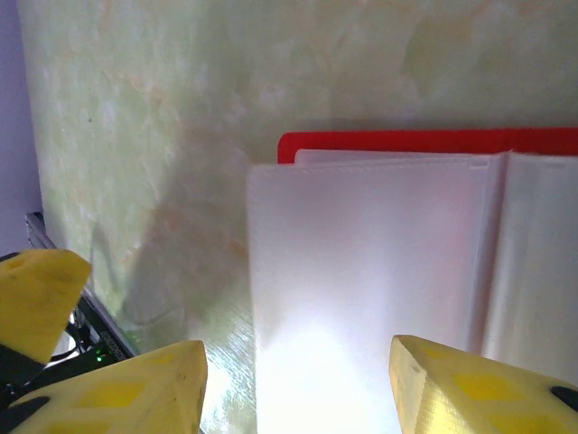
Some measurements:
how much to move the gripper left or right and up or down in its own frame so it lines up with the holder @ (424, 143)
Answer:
36 millimeters to the right / 49 millimeters up.
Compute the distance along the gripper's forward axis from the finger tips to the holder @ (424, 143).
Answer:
Around 31 millimeters.
